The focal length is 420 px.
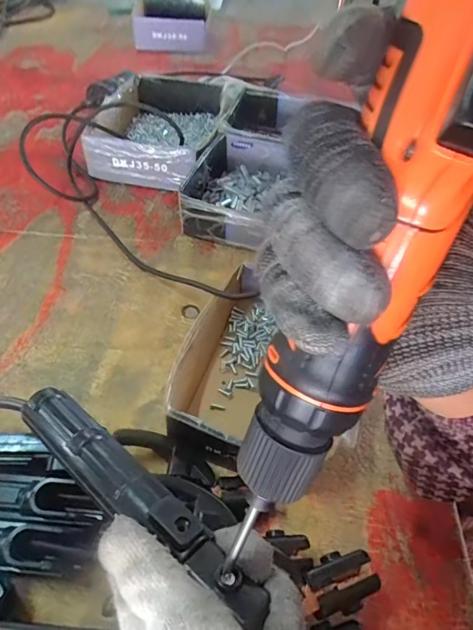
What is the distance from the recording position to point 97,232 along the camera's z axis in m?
0.556

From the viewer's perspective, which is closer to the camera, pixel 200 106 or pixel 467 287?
pixel 467 287

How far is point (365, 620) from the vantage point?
0.283 metres

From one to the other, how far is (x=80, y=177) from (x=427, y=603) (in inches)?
25.92

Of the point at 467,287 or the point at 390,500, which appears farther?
the point at 390,500

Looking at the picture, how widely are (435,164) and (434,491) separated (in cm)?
23.7

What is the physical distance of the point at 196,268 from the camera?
1.685 feet

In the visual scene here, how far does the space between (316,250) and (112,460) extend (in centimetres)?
20.1

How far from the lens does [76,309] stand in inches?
18.13

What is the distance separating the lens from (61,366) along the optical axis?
0.410 m

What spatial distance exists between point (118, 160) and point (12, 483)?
46.8 cm

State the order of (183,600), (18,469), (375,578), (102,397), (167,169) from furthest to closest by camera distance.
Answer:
(167,169) → (102,397) → (18,469) → (375,578) → (183,600)

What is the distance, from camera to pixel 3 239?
0.539 m

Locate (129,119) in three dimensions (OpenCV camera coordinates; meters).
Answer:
(-0.198, -0.360, 0.767)

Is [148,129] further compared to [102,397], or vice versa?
[148,129]

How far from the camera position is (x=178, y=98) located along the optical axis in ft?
2.642

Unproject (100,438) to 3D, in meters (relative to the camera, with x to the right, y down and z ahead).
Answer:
(-0.086, 0.078, 0.264)

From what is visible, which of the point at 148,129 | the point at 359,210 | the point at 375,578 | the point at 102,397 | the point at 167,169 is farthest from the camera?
the point at 148,129

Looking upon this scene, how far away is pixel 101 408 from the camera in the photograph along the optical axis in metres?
0.380

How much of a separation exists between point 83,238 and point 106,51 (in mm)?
836

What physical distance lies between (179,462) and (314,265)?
0.252 m

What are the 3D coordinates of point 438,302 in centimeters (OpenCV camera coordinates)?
(6.4, -0.4, 13.1)

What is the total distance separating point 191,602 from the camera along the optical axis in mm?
176
